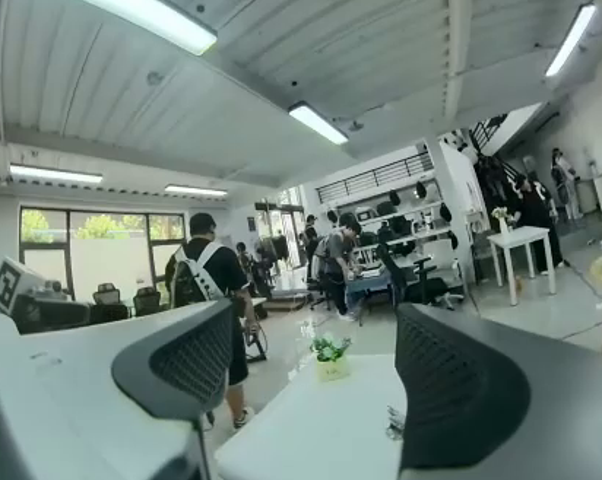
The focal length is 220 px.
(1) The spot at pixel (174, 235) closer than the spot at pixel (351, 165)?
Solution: No
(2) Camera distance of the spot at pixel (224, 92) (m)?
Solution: 1.83 m
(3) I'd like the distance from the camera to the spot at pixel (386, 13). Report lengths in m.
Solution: 1.12 m
